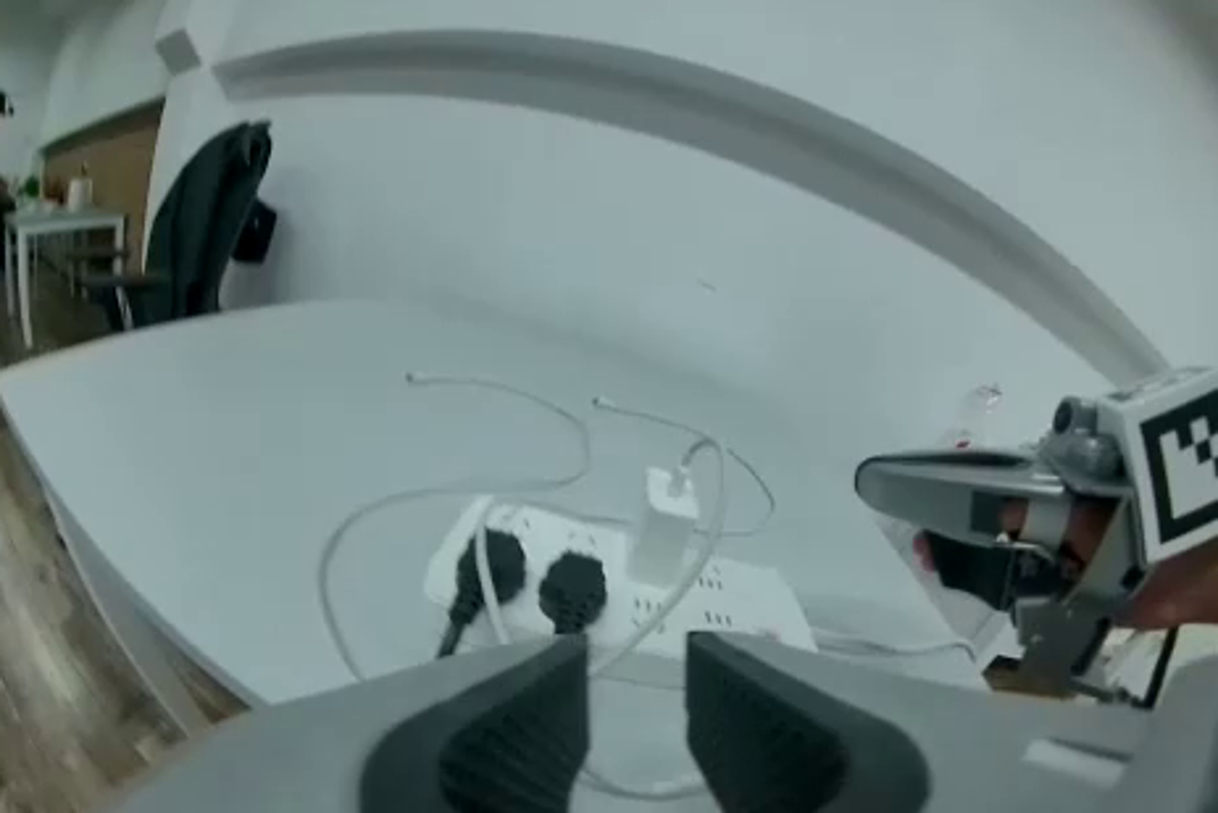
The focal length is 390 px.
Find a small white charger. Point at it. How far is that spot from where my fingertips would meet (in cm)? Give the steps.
Where the fingertips would meet: pixel (665, 631), depth ≈ 11.0 cm
Small white charger: pixel (666, 527), depth ≈ 21.5 cm
Forward = object depth - fingertip depth = 21.5 - 11.0 = 10.5 cm
Right of the fingertips ≈ 0.8 cm
Down from the fingertips ≈ -1.0 cm
Straight-line distance = √(forward² + right² + down²) = √(10.5² + 0.8² + (-1.0)²) = 10.6 cm
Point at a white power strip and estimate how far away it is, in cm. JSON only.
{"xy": [735, 598], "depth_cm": 24.3}
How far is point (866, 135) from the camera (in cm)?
75.6
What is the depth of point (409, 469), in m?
0.31
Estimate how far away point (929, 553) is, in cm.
19.5
